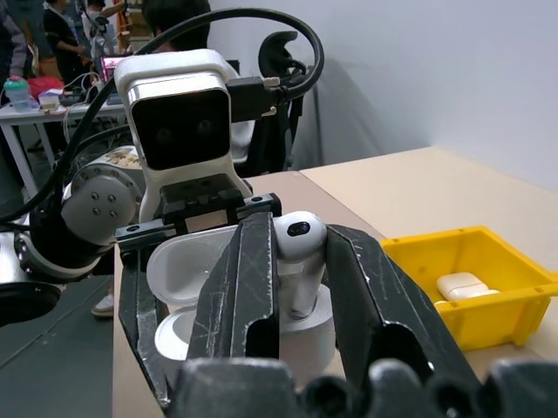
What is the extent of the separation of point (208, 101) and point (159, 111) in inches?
0.77

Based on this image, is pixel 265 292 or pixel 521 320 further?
pixel 521 320

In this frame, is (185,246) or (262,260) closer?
(262,260)

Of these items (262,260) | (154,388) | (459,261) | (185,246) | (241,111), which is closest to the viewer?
(262,260)

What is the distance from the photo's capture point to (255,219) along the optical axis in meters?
0.089

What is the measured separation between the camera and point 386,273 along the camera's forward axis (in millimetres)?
69

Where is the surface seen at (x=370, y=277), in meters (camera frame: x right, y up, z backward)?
(0.019, -0.013, -0.067)

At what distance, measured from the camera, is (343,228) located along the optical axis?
89 mm

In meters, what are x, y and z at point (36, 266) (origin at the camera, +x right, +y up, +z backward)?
(-0.190, -0.046, -0.272)

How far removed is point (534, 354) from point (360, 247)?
374mm

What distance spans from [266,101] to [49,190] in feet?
0.569

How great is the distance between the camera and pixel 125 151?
246 millimetres

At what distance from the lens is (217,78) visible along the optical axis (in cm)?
13.9

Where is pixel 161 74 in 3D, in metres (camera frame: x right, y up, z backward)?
(-0.044, 0.053, -0.134)

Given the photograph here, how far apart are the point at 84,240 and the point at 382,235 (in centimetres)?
41.9

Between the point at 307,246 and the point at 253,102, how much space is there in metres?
0.097

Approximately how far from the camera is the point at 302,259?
95 millimetres

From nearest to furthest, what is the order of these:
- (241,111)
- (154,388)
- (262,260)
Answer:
(262,260), (154,388), (241,111)

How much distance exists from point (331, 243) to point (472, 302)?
0.278m

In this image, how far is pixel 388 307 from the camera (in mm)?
61

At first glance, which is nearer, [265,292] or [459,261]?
[265,292]

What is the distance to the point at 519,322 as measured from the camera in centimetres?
33.0

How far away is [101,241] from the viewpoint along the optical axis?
0.268 meters
